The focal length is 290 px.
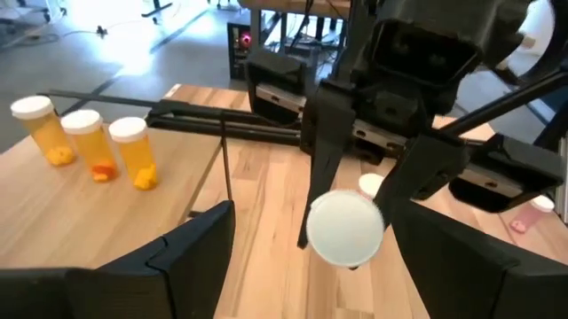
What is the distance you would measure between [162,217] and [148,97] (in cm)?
219.2

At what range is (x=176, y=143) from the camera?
303 millimetres

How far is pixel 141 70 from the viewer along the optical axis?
2.46 m

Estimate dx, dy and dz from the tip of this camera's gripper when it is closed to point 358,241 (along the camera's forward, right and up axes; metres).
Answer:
(-0.015, 0.014, -0.007)

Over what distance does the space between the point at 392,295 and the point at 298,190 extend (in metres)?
0.20

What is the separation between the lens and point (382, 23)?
0.13m

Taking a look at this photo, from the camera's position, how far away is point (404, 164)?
0.501 ft

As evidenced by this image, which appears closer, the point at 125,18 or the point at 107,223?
the point at 107,223

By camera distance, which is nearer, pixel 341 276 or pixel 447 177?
pixel 447 177

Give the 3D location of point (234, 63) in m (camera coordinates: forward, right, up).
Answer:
(2.356, -0.429, 0.813)

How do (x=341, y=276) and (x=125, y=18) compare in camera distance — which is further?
(x=125, y=18)

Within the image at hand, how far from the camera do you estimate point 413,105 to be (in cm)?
16.0

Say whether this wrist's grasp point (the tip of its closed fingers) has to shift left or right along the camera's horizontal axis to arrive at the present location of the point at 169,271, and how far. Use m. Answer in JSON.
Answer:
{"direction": "left", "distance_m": 0.034}

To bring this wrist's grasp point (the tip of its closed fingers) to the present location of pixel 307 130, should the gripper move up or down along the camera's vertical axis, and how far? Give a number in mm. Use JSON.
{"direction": "up", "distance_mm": 40}

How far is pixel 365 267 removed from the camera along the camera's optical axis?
0.37m

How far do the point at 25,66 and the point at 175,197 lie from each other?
3071 mm

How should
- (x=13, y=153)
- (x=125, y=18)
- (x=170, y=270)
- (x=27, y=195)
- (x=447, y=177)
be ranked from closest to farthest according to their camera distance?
(x=170, y=270), (x=447, y=177), (x=27, y=195), (x=13, y=153), (x=125, y=18)

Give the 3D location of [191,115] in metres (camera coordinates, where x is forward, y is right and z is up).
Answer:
(0.585, -0.195, 0.095)

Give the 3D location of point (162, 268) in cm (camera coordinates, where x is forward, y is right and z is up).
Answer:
(5.9, -2.6, -2.2)

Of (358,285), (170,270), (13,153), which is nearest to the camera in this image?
(170,270)

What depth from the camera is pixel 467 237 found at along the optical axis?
72mm

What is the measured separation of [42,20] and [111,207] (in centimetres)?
407.3

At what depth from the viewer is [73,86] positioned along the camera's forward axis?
2.18 meters

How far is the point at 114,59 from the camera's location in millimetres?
2580

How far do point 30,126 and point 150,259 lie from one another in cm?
25.9

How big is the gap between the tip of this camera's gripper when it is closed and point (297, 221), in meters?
0.32

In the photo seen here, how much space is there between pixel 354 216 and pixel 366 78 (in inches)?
3.95
